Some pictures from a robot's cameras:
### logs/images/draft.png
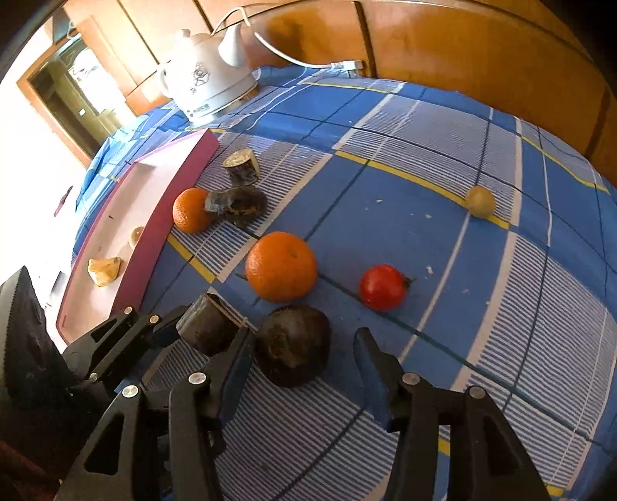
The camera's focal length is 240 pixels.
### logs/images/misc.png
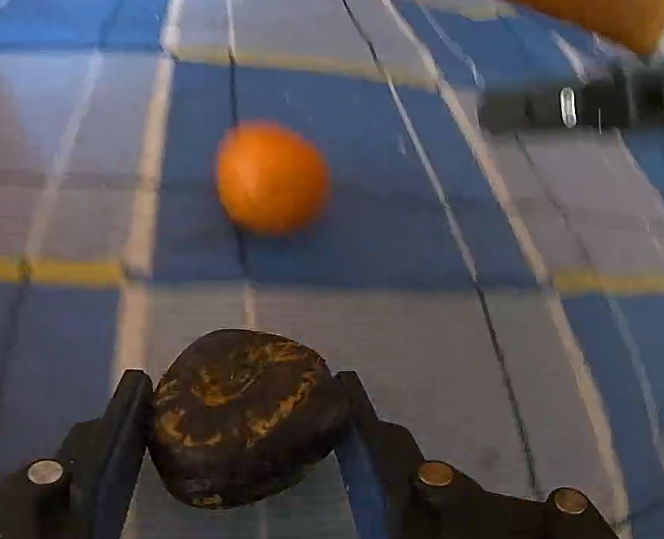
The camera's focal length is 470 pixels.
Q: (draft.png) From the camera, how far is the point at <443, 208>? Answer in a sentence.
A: The camera is separated from the point at <443, 208> by 5.9 in.
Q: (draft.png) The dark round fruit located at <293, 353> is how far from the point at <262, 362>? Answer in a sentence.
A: The distance from the point at <262, 362> to the dark round fruit located at <293, 353> is 0.8 in.
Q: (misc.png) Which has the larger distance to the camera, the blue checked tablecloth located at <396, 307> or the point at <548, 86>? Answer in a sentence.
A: Of the blue checked tablecloth located at <396, 307> and the point at <548, 86>, the more remote from the camera is the blue checked tablecloth located at <396, 307>.
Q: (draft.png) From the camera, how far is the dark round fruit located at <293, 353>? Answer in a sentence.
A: In camera coordinates, the dark round fruit located at <293, 353> has a depth of 4.4 in.
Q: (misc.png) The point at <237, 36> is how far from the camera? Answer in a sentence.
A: As far as I can tell, the point at <237, 36> is 10.6 in from the camera.
